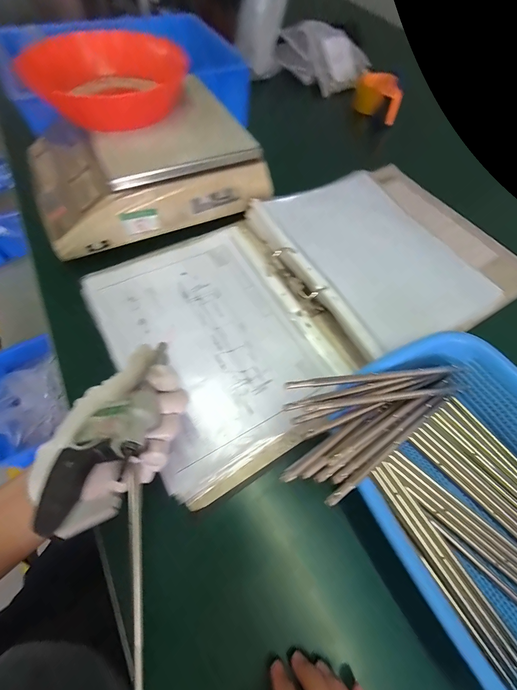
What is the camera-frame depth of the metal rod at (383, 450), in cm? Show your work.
Edges: (326, 503), (450, 388)
True span across the line of sight: about 15.6 cm
Span in the image = sqrt((450 - 326)^2 + (503 - 388)^2) = 169 px
Focal length: about 290 px
Distance = focal length * true span / span in the image = 290 * 15.6 / 169 = 26.8 cm
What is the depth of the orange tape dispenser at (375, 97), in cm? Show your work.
Edges: (387, 72), (388, 126)
True span across the line of sight: about 12.3 cm
Span in the image = sqrt((388 - 387)^2 + (126 - 72)^2) = 54 px
Distance = focal length * true span / span in the image = 290 * 12.3 / 54 = 66.1 cm
